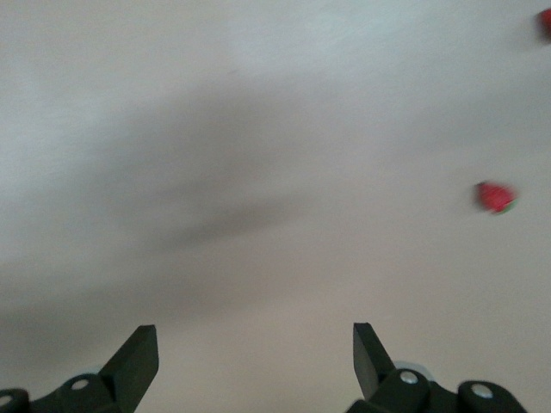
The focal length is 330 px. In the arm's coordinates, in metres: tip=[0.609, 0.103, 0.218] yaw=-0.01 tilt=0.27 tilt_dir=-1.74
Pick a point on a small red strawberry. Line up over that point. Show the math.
Small red strawberry: pixel (496, 197)
Where the gripper would land: (273, 186)
Gap right in the image ≈ 0.241 m
Gap up in the image ≈ -0.010 m
Image right, in the arm's axes = (cos(yaw), sin(yaw)) = (cos(-0.01), sin(-0.01)) = (1.000, -0.010)
Image up, in the arm's axes = (-sin(yaw), cos(yaw)) = (0.010, 1.000)
Move = gap right × image right + gap up × image up = 0.241 × (1.000, -0.010) + (-0.010) × (0.010, 1.000) = (0.241, -0.012) m
Goal = tip + move = (0.609, 0.103) + (0.241, -0.012) = (0.850, 0.091) m
Length of the move = √(0.241² + (-0.012)²) = 0.241 m
Lined up before moving (within 0.02 m)? 0.241 ≥ 0.02, so no
